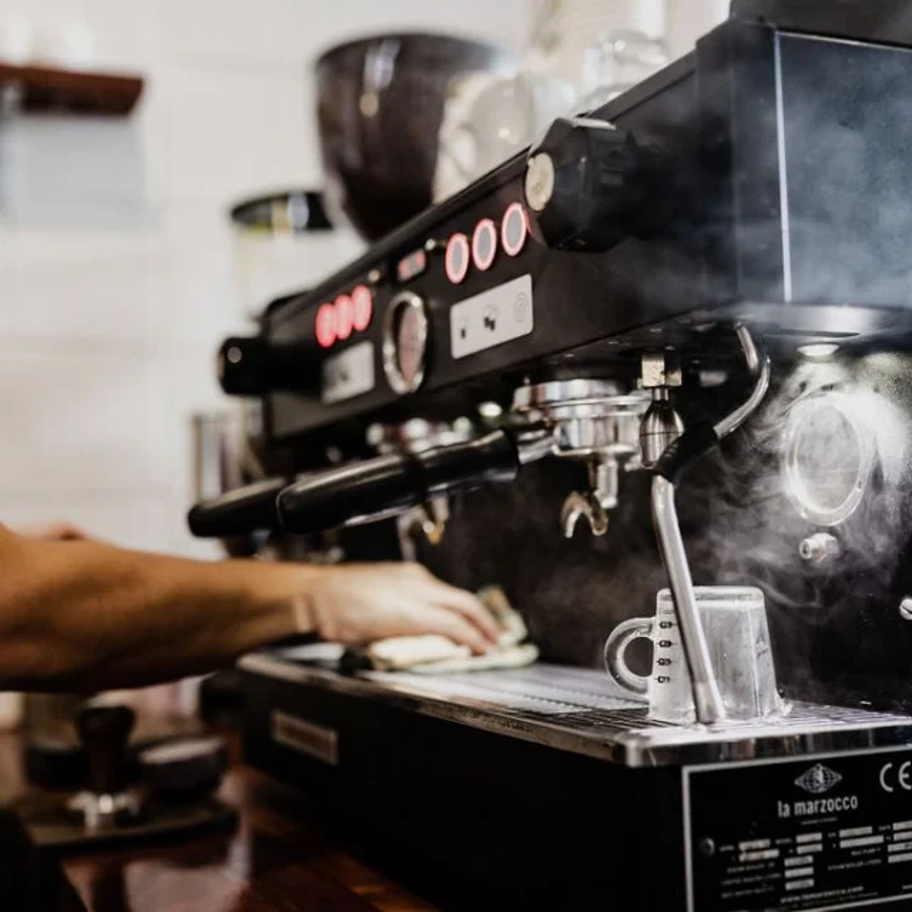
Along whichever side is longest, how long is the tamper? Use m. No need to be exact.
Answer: 0.1m
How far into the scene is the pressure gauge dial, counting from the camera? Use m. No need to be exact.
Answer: 1.3m
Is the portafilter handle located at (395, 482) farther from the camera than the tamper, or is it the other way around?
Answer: the tamper
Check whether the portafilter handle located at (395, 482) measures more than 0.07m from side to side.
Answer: no
